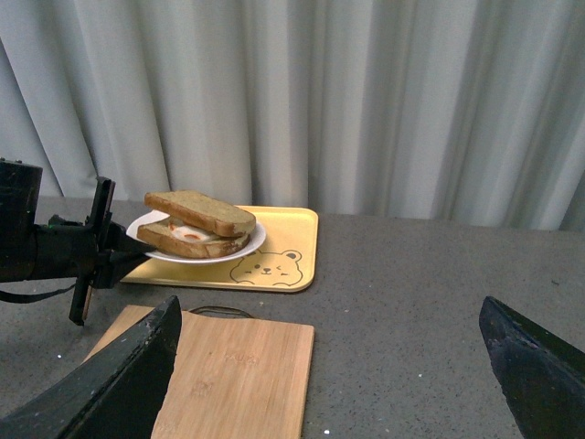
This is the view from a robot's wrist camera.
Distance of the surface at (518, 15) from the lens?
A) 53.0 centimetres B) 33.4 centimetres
A
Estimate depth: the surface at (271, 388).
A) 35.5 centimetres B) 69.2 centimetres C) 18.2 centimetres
A
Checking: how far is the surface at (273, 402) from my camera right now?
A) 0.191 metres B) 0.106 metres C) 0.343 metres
C
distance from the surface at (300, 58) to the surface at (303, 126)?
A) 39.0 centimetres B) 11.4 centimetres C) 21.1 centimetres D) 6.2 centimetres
B
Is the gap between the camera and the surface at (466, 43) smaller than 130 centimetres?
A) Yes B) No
A
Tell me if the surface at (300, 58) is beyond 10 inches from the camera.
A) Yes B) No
A
